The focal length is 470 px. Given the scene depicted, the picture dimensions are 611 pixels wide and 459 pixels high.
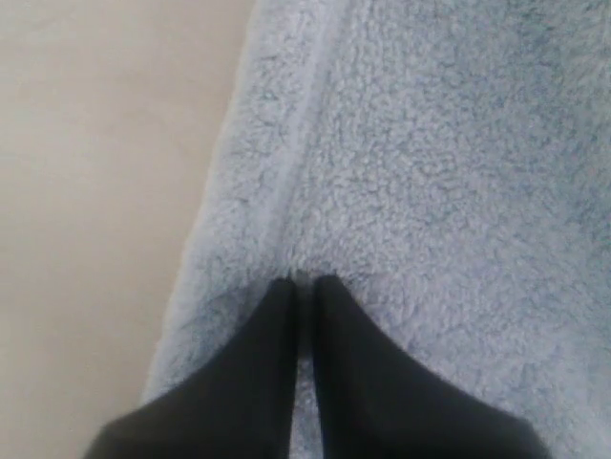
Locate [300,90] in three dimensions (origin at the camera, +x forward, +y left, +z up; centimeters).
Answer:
(11.7, 0.1, 2.9)

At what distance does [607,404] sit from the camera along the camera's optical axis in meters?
0.13

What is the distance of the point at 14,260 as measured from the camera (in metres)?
0.11

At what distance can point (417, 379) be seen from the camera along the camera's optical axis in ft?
0.23

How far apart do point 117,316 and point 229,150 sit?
1.95 inches

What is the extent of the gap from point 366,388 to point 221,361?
2.4 centimetres

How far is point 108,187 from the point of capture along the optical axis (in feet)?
0.38

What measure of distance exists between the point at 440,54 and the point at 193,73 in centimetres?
6.1

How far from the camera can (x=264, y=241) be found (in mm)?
119

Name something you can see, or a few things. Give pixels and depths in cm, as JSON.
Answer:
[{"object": "towel", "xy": [430, 191], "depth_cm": 12.1}]

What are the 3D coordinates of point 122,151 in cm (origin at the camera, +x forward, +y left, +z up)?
(11.4, 4.4, 1.4)

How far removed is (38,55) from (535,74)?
0.12m

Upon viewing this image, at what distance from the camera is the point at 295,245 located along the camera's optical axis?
12.0 cm

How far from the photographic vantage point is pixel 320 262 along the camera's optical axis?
0.12 metres

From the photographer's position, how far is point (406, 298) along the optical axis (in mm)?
124
